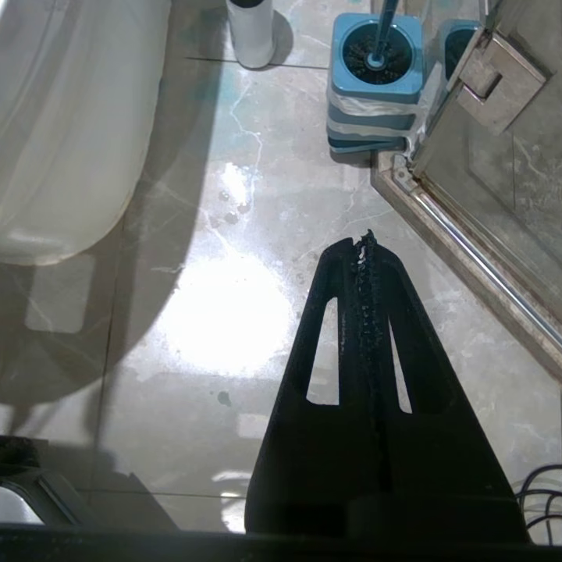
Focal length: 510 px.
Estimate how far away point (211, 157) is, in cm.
70.1
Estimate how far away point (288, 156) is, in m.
0.705
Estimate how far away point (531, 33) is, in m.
0.383
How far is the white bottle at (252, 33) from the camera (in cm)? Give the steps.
Actual span ≈ 5.5 cm
Opposite edges: (231, 35), (273, 32)
Span in pixels = √((273 - 231)² + (35 - 32)²) = 42 px
Depth = focal length · actual span / span in pixels = 510 · 5.5 / 42 = 66.8 cm
